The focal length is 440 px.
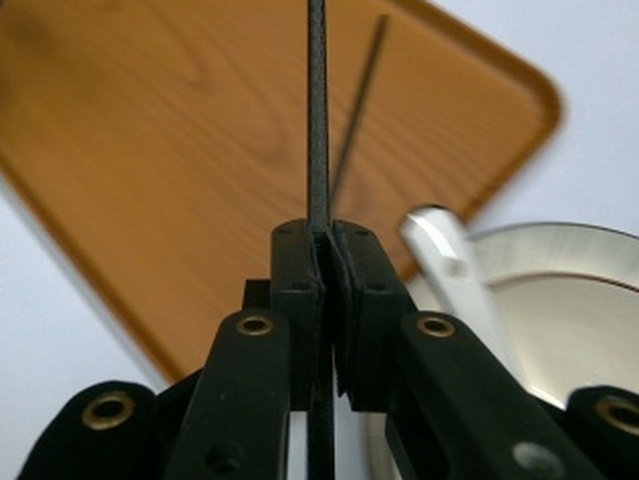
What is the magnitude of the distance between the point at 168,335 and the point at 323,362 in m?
0.14

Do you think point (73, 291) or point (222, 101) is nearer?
point (73, 291)

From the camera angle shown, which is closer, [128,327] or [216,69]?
[128,327]

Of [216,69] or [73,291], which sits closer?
[73,291]

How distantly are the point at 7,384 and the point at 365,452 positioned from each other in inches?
6.52

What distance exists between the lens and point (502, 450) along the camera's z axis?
50mm

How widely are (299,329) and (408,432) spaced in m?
0.02

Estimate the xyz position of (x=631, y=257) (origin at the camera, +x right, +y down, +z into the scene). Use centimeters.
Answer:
(13.8, 0.8, 20.6)

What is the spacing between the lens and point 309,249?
0.09 meters

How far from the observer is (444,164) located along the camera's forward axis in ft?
0.81

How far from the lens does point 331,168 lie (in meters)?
0.24

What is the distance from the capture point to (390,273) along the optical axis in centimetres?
8.4

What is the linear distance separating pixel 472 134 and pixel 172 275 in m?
0.18

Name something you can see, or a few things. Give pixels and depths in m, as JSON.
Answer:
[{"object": "chopstick", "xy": [315, 120], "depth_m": 0.103}]

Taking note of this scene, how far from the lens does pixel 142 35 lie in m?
0.28

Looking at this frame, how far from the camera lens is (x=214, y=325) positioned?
0.20 meters

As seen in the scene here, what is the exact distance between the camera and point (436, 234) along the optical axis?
0.13 m

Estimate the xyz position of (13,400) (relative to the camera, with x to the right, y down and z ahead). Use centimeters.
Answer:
(-14.0, 7.3, 18.7)
